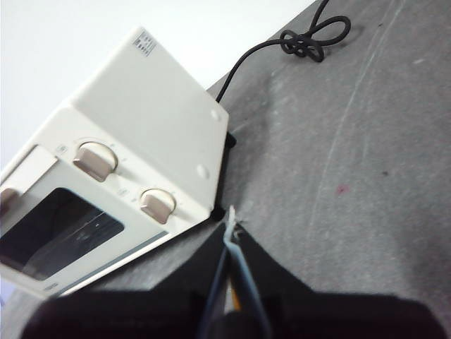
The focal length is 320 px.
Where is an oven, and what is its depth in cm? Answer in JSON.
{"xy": [155, 99], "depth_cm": 35.3}
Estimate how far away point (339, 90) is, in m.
0.374
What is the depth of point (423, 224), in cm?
20.6
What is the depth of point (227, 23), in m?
0.699
